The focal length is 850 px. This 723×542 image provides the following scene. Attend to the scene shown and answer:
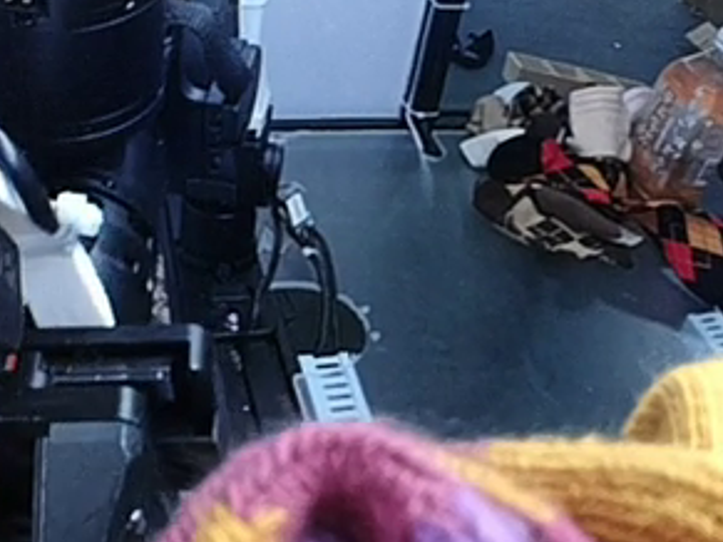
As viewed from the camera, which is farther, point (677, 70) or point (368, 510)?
point (677, 70)

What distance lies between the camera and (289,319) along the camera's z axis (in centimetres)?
67.0

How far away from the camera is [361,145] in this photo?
0.892 meters

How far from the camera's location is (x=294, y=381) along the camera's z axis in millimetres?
622

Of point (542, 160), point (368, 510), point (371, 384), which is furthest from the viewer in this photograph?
point (542, 160)

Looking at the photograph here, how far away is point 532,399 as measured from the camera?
2.114ft

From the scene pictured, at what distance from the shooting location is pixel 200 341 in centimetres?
19.5

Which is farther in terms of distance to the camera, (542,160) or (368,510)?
(542,160)

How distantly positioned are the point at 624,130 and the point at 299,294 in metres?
0.394

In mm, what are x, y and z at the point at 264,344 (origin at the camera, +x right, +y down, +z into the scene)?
(-74, 56, 645)

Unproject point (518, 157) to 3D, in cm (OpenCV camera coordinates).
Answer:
(15.5, -11.2, 83.2)

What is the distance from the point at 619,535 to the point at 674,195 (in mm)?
824

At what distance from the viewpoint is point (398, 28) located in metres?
0.862

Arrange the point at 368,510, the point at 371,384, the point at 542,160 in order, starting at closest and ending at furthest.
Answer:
the point at 368,510
the point at 371,384
the point at 542,160

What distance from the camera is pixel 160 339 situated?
193 mm

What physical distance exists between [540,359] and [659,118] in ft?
1.062

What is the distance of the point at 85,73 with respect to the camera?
0.207 metres

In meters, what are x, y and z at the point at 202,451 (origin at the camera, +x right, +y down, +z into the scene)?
(-0.041, 0.046, 0.216)

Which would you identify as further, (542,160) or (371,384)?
(542,160)

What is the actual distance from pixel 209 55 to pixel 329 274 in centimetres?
42.9

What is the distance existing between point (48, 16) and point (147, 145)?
0.219 feet

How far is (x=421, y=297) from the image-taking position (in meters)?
0.719

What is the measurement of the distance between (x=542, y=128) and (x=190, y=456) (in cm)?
69.8
